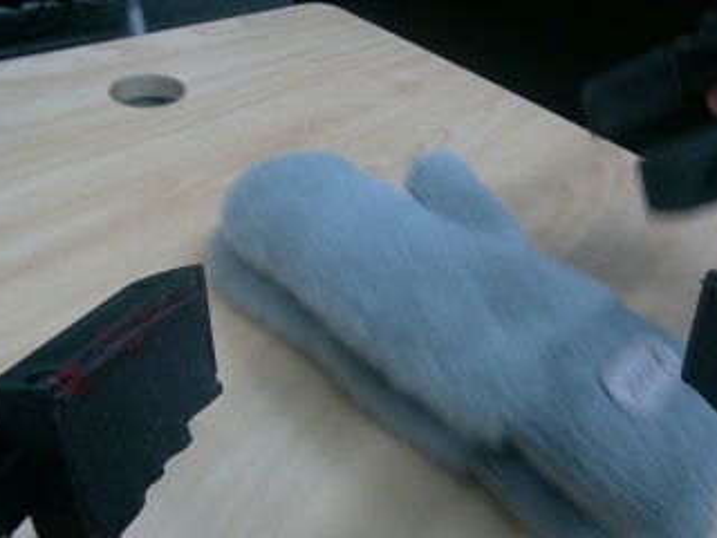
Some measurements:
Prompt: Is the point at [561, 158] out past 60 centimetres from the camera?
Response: no

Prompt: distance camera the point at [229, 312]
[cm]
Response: ~23.2 centimetres

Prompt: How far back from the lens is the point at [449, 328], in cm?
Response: ~16.1 centimetres

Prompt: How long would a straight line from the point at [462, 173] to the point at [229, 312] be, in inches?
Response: ~4.9 inches

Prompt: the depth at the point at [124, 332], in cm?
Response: ~6.9 centimetres

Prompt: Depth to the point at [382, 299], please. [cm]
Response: ~16.9 centimetres

